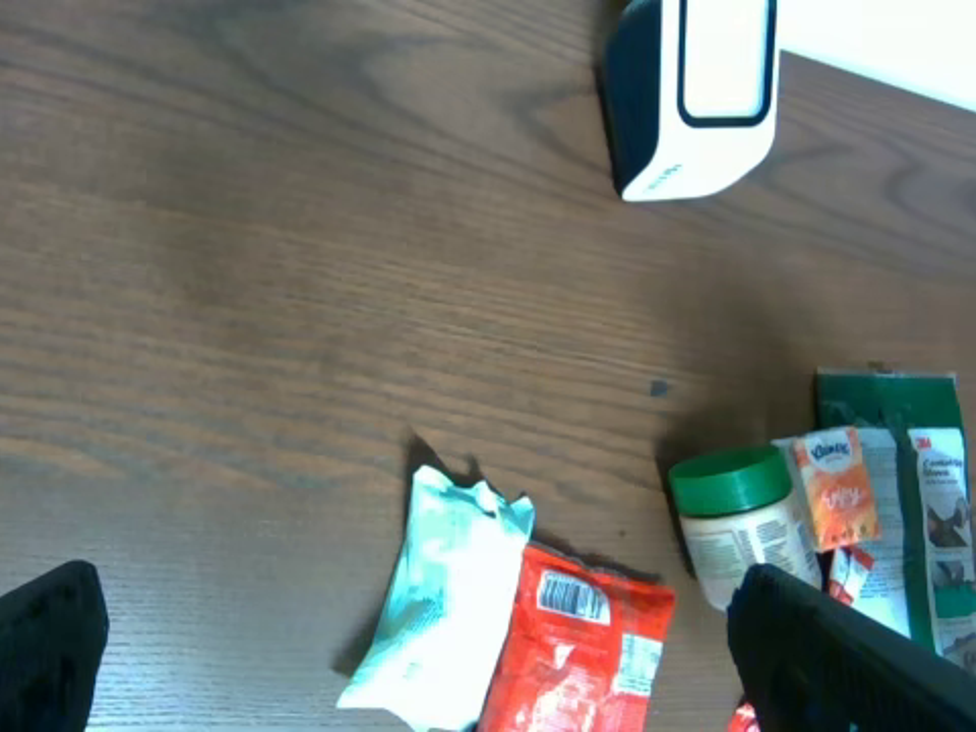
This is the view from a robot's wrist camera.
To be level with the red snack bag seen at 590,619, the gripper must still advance 19.4 centimeters.
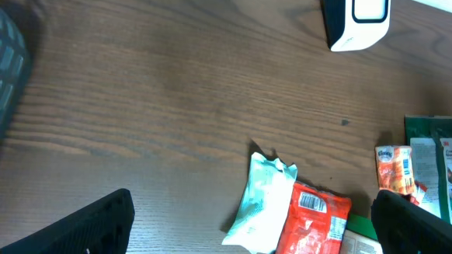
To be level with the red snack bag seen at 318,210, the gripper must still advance 19.4 centimeters.
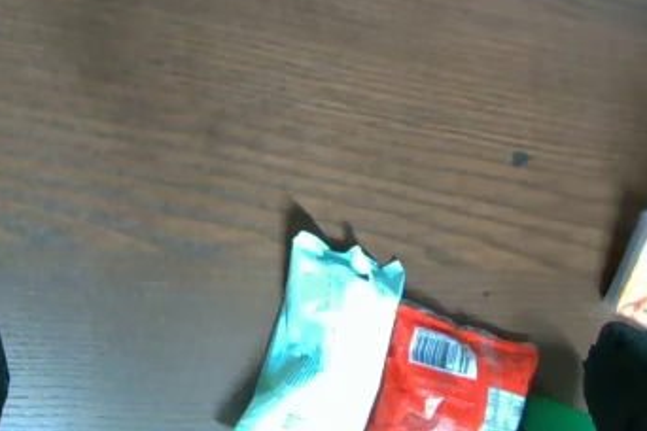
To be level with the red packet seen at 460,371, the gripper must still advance 19.5 centimeters.
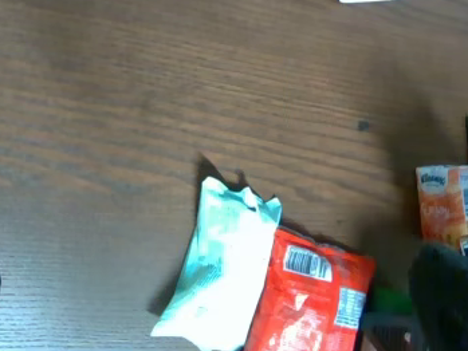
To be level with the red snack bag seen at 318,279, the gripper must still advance 19.3 centimeters.
